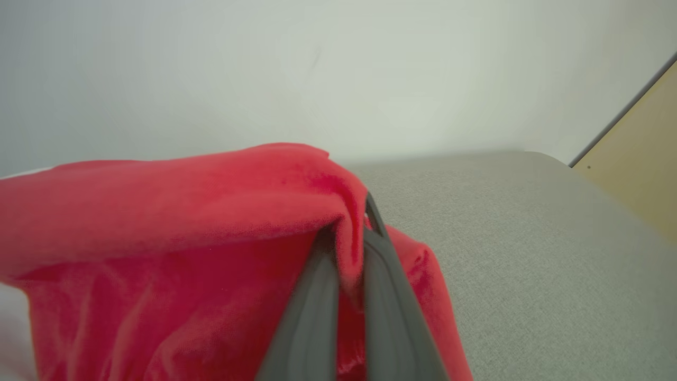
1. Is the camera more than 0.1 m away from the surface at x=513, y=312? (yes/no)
Yes
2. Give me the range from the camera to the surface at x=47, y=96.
Around 0.230 m
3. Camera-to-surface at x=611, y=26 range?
Around 0.402 m
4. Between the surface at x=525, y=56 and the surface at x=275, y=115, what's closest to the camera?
The surface at x=275, y=115
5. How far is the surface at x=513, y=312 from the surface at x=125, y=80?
Around 0.439 m
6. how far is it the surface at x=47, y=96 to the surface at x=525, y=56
Around 0.591 m
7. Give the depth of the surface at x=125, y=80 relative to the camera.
Around 0.246 m
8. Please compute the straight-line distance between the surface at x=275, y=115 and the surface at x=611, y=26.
Around 0.557 m
